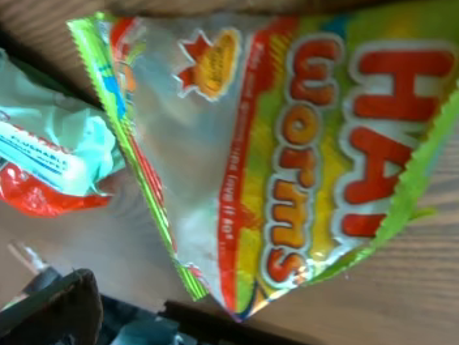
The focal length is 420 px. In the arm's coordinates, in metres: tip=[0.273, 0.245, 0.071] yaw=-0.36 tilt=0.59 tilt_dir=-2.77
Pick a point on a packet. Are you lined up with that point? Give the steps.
Packet: at (282, 114)
Spot straight below the gripper: (324, 223)
Gap right in the picture ≈ -0.023 m
Gap up in the picture ≈ 0.012 m
Picture right, in the arm's axes = (cos(yaw), sin(yaw)) = (cos(-0.36), sin(-0.36)) = (0.936, -0.352)
Picture up, in the arm's axes = (-sin(yaw), cos(yaw)) = (0.352, 0.936)
Move = gap right × picture right + gap up × picture up = -0.023 × (0.936, -0.352) + 0.012 × (0.352, 0.936) = (-0.017, 0.019) m
New position = tip + move = (0.273, 0.245) + (-0.017, 0.019) = (0.256, 0.264) m
Length of the move = √((-0.017)² + 0.019²) = 0.025 m
Lined up (within 0.02 m)? 0.025 ≥ 0.02, so no
